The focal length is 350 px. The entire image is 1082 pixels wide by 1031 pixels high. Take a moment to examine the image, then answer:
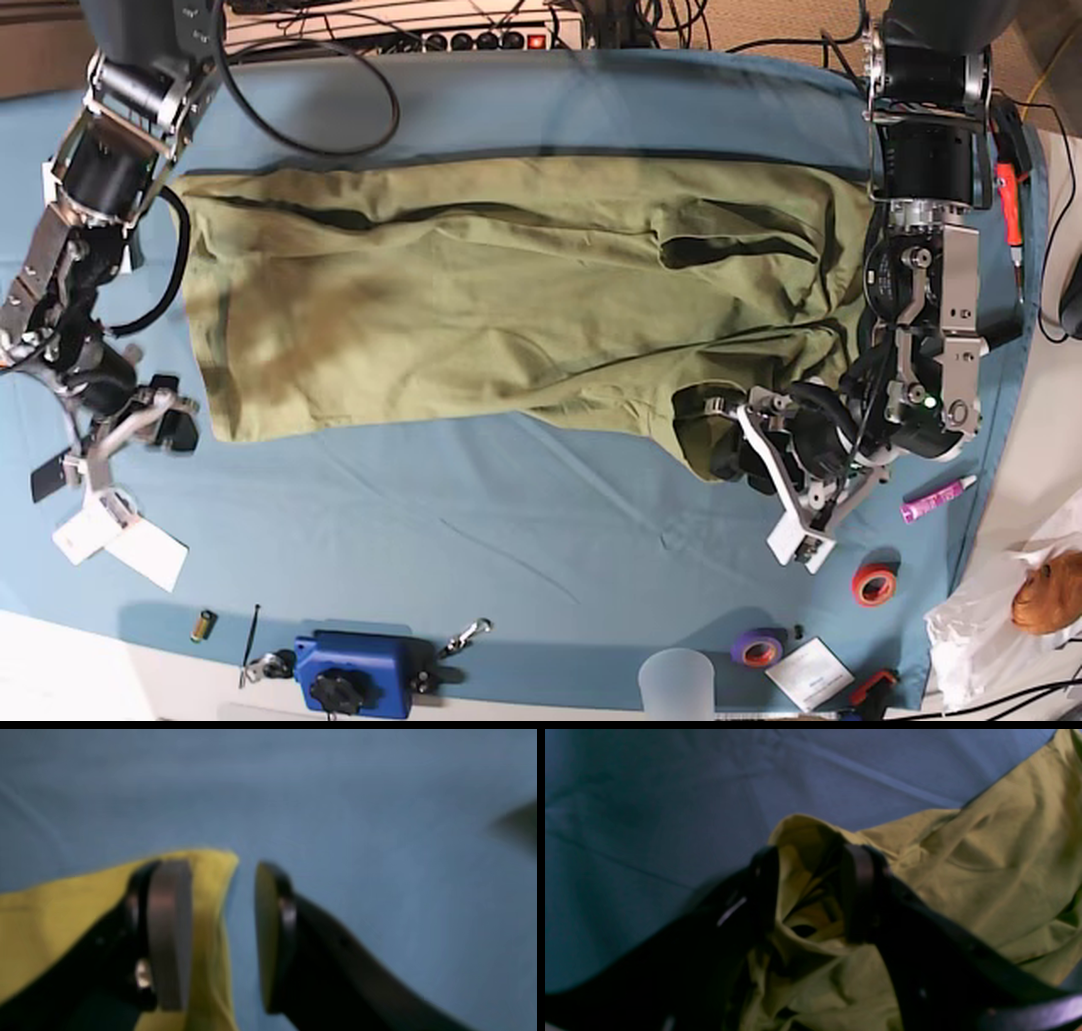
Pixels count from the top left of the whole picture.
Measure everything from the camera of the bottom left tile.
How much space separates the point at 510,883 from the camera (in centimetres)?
17.4

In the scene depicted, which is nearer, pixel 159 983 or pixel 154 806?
pixel 159 983

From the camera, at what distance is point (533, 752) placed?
19.1cm

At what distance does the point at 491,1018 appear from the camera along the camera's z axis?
0.160m

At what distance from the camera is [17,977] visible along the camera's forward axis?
17.9 cm

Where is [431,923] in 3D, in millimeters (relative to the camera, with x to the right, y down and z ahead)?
(74, 21, 172)

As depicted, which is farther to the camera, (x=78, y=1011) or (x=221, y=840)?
(x=221, y=840)

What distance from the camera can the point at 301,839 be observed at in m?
0.189

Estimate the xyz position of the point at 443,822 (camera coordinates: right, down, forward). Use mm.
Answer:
(82, -27, 184)

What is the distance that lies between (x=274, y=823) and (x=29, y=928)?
0.503 feet

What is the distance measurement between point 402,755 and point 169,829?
129 millimetres

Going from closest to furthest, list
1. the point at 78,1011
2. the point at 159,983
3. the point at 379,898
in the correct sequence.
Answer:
1. the point at 78,1011
2. the point at 159,983
3. the point at 379,898

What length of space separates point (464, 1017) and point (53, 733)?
28.3 cm

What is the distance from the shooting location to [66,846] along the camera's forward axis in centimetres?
20.0

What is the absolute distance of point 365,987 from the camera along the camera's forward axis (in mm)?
67

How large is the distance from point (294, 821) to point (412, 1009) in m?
0.140

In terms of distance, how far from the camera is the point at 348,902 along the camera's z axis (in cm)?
17.8

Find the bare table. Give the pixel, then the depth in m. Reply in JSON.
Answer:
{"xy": [386, 800], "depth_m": 0.191}
